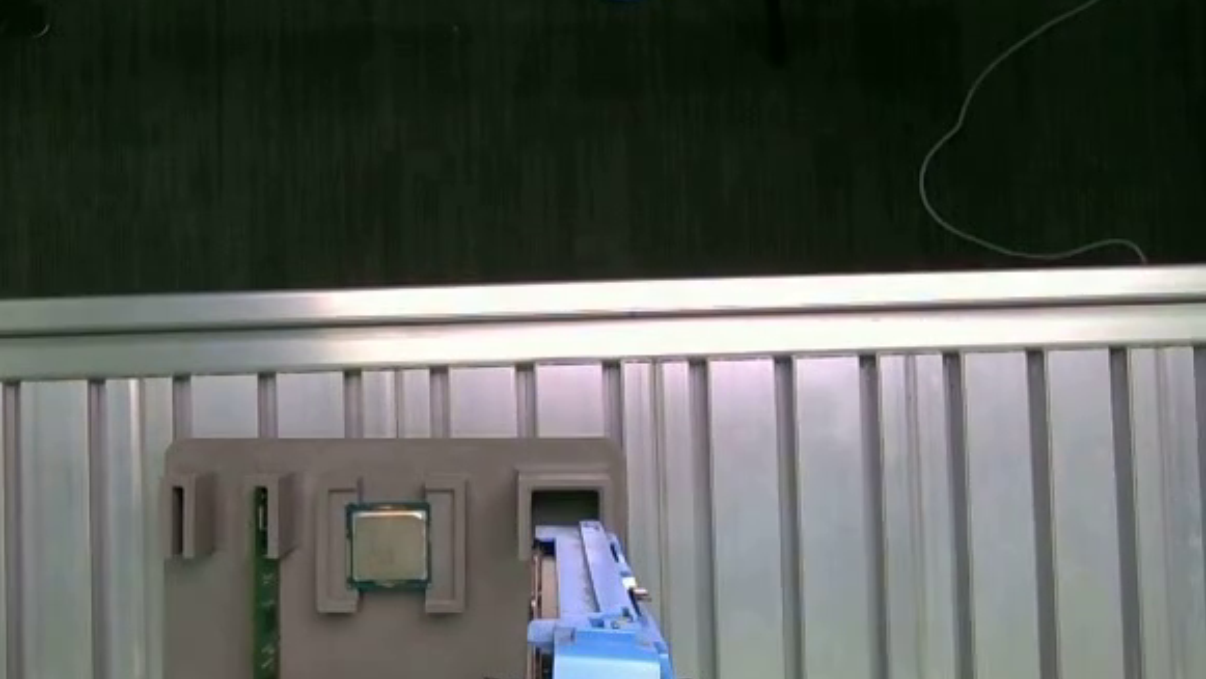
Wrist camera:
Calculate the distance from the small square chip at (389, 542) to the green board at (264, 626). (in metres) It comes to 0.063 metres.
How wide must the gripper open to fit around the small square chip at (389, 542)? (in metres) Something like 0.036 metres.
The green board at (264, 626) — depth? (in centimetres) Looks like 35.0 centimetres.
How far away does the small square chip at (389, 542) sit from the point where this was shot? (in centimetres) It's 35.5 centimetres away.
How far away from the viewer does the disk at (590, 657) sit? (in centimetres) Its depth is about 13.7 centimetres.
